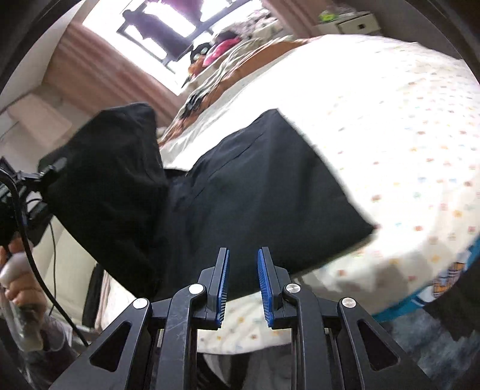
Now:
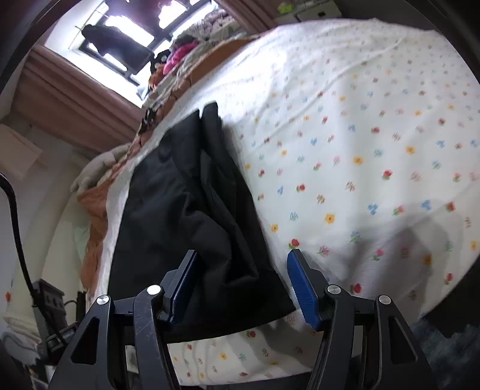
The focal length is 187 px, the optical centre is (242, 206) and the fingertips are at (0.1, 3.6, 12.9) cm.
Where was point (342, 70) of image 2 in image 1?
[395, 88]
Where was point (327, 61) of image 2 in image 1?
[381, 77]
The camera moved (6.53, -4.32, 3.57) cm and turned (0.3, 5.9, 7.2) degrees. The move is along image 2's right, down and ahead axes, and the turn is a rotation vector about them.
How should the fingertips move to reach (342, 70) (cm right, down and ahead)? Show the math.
Match in image 1: (395, 88)
Lens distortion: too large to triangulate
Depth: about 13.5 cm
Right of the camera: about 10.4 cm
Down from the camera: about -14.3 cm
From the fingertips = (right, down, depth) - fingertips = (10.4, -14.3, 13.5) - (0.1, 3.6, 12.9) = (10.3, -17.9, 0.6) cm
Between the fingers? no
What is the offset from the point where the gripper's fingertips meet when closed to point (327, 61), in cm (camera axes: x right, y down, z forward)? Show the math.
Match in image 1: (381, 77)
Lens distortion: too large to triangulate
Depth: about 15.5 cm
Right of the camera: about 10.1 cm
Down from the camera: about -17.5 cm
From the fingertips = (right, down, depth) - fingertips = (10.1, -17.5, 15.5) - (0.1, 3.6, 12.9) = (10.0, -21.1, 2.6) cm
Between the fingers? no
